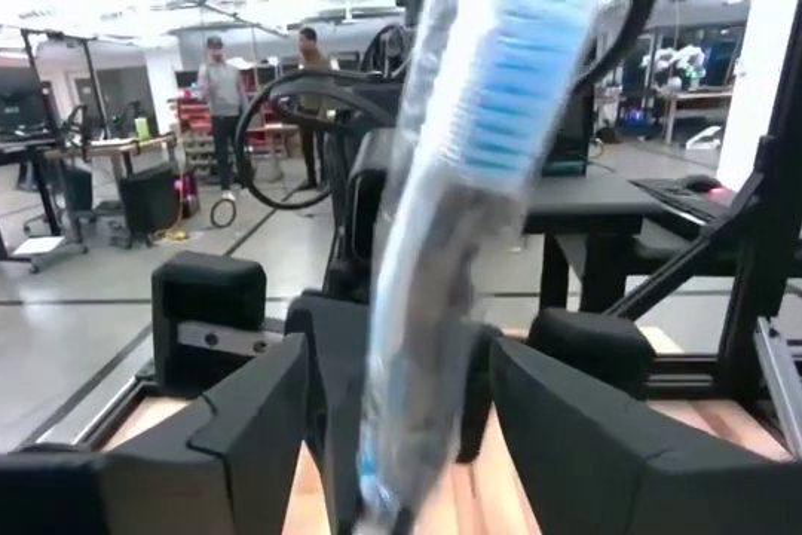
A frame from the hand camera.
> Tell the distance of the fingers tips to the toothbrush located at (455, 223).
3.4cm
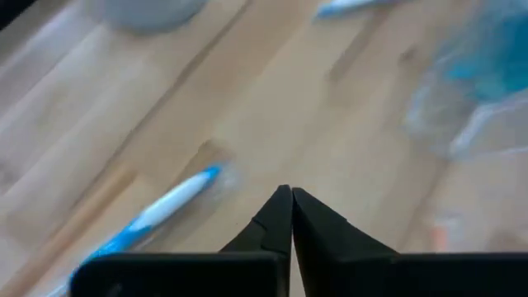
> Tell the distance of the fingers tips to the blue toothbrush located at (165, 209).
11.0cm
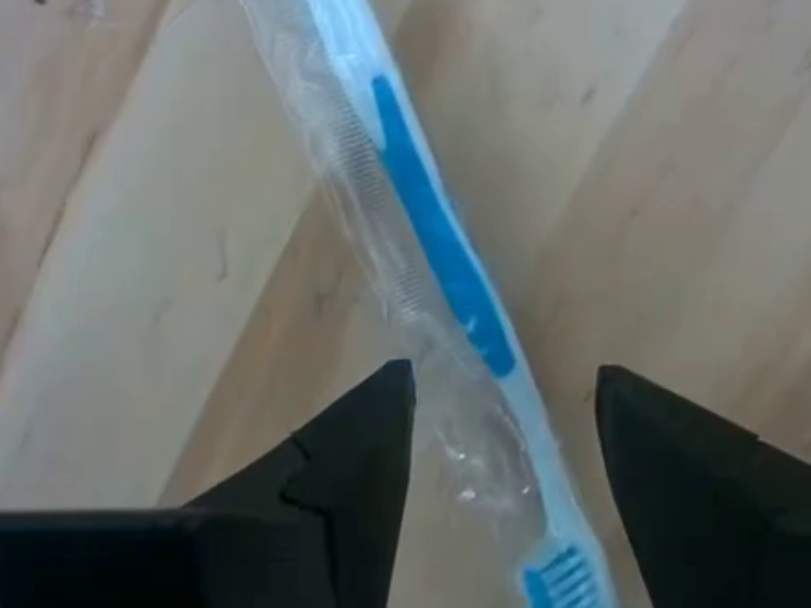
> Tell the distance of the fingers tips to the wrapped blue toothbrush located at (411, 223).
3.7cm
